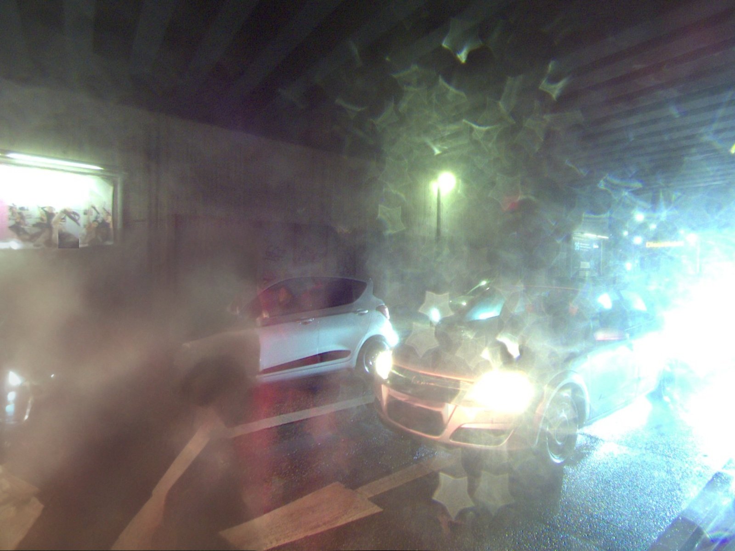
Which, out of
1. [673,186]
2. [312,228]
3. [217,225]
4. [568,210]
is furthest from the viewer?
[568,210]

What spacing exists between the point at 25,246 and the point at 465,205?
13629 mm

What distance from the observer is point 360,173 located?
46.4 feet

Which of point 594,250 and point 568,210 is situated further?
point 594,250

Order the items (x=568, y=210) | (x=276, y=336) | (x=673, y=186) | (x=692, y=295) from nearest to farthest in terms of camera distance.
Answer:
(x=276, y=336) < (x=692, y=295) < (x=673, y=186) < (x=568, y=210)

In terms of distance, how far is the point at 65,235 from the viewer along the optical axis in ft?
30.3

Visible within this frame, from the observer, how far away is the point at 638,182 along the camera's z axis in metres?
19.4

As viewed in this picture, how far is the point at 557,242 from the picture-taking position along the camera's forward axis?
22355 millimetres

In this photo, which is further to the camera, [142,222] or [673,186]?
[673,186]

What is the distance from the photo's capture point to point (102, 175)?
9.62 metres

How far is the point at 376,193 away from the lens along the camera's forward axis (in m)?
14.6

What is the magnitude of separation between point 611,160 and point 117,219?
601 inches

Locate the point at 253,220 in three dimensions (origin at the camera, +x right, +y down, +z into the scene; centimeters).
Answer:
(-294, -138, 1192)

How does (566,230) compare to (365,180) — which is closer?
(365,180)

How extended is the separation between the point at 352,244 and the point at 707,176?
14997 millimetres

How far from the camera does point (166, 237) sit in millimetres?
10581

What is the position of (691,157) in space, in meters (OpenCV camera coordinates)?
(10.90, -3.80, 14.88)

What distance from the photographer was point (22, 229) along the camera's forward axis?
8816 millimetres

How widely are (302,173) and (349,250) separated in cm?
262

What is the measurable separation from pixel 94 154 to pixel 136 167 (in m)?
0.79

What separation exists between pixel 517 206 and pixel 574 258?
5507 mm

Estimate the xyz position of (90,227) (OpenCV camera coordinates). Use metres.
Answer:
(-5.65, -0.94, 9.51)

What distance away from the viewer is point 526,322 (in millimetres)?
5335
